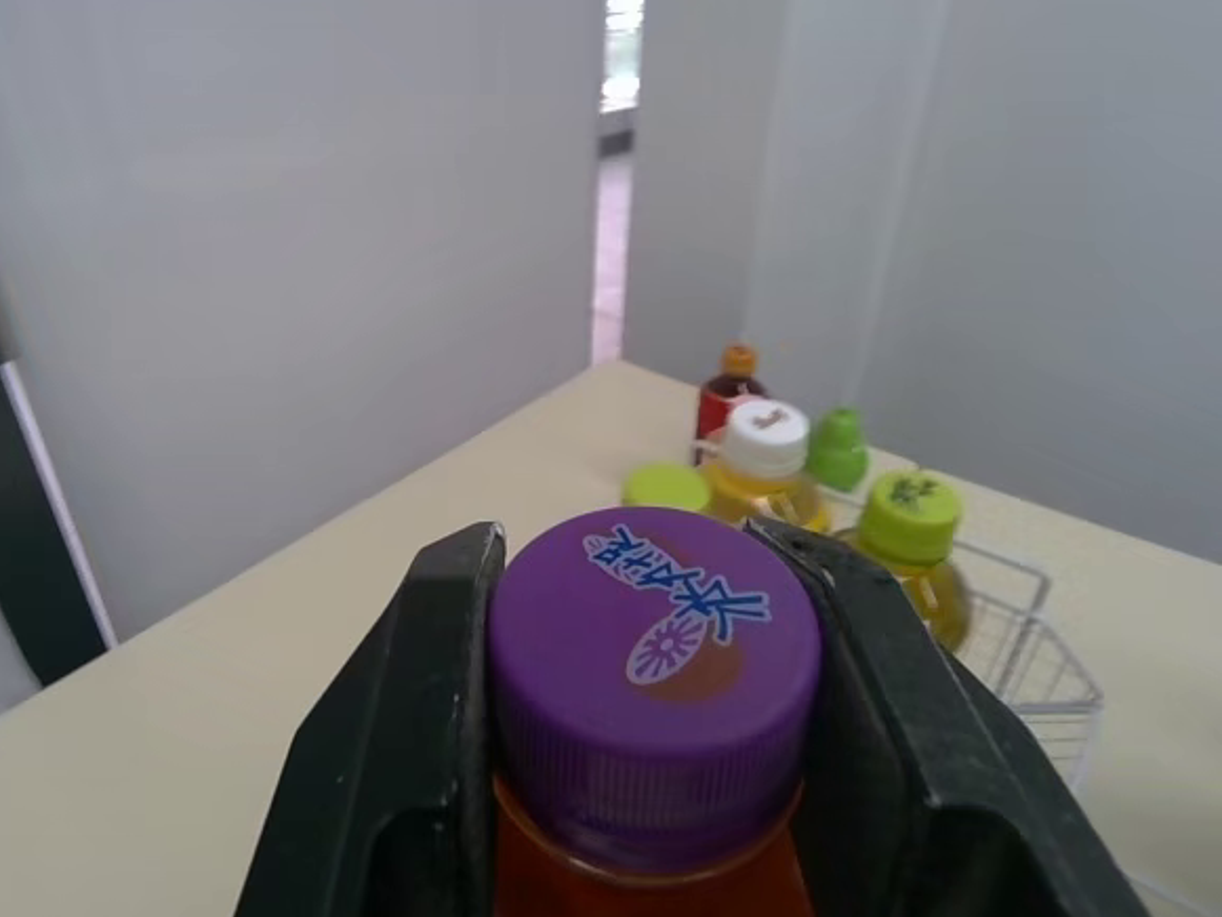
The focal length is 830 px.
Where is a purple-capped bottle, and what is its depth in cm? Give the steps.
Pixel: (655, 642)
Edges: (500, 740), (803, 737)
Span in pixels = sqrt((803 - 500)**2 + (740 - 737)**2) = 303 px
Physical span ~ 2.6 cm
Depth = focal length * physical span / span in pixels = 830 * 2.6 / 303 = 7.1 cm
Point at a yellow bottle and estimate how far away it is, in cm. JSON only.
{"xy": [756, 476], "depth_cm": 31.3}
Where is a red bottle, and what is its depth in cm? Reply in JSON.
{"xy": [732, 381], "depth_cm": 69.6}
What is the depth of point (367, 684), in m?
0.066
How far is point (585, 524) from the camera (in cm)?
8.6
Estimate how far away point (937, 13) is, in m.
0.917
